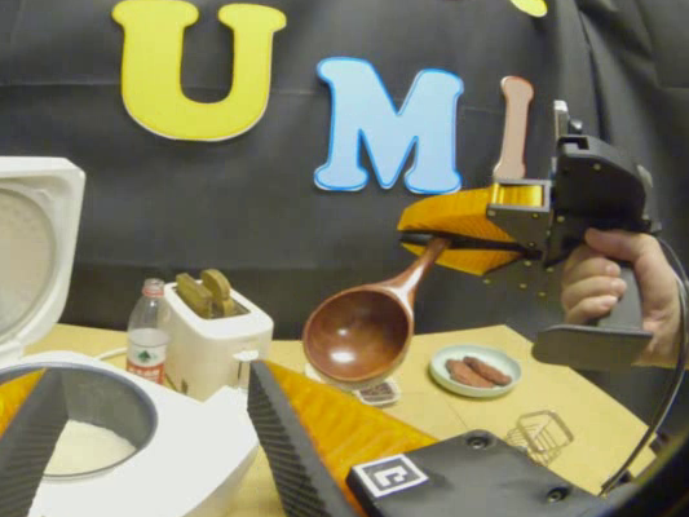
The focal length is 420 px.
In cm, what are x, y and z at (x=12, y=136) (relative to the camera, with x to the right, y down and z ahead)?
(-63.4, -26.8, 57.5)

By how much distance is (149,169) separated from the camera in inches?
28.49

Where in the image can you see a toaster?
(219, 330)

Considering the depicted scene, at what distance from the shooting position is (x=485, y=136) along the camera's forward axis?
1.00 metres

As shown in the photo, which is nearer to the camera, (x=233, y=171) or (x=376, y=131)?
(x=233, y=171)

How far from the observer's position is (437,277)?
3.427 ft

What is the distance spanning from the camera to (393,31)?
0.84m

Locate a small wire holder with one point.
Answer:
(535, 433)

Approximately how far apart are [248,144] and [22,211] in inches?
21.36

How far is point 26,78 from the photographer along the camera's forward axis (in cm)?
55.4

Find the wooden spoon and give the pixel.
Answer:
(358, 334)

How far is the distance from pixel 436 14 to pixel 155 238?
91.8 centimetres

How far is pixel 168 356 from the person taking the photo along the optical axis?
2.177 ft

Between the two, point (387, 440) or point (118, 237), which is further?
point (118, 237)

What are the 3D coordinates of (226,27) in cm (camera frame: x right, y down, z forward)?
(-20.1, -53.6, 70.3)

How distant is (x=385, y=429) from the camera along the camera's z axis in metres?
0.11

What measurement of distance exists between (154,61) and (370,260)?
686 millimetres

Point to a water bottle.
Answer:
[141,340]

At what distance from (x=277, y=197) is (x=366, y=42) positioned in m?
0.45

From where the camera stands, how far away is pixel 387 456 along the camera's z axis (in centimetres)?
9.8

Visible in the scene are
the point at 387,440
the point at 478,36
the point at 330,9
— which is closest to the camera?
the point at 387,440

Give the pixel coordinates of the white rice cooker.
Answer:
(105, 511)
